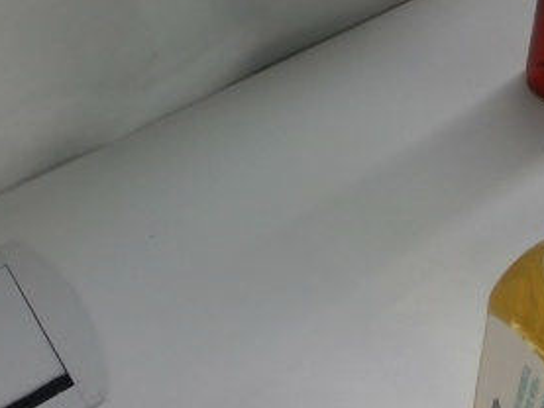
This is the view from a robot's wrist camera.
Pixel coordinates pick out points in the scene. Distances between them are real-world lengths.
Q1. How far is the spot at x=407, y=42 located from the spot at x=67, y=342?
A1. 27.4 cm or so.

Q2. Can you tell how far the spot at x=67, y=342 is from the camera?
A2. Roughly 45.7 cm.

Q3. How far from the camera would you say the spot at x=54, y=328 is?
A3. Close to 46.3 cm.

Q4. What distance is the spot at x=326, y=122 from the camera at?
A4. Maybe 52.2 cm.

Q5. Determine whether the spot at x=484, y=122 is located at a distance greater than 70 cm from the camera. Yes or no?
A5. No

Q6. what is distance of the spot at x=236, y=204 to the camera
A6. 49.5 cm.

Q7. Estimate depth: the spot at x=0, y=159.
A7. I'd say 51.6 cm.

